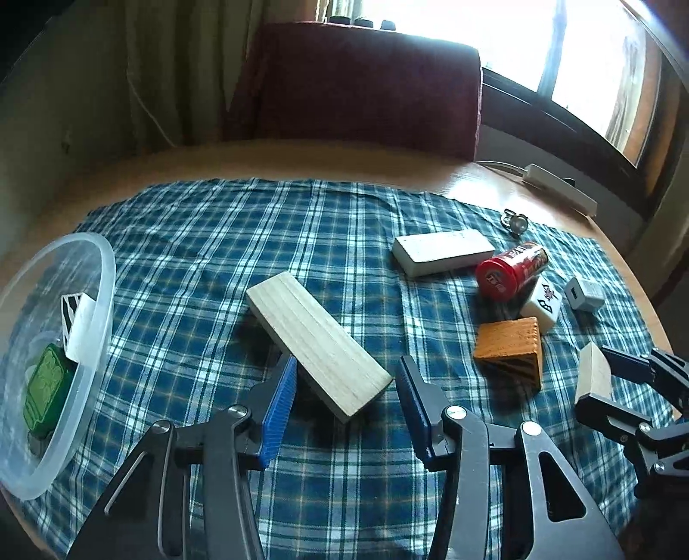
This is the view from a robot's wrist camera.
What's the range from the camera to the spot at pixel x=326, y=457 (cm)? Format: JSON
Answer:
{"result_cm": 10.5}
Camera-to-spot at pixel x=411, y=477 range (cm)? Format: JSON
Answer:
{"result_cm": 10.0}
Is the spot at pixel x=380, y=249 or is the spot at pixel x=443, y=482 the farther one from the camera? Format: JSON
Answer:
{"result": "spot at pixel x=380, y=249"}
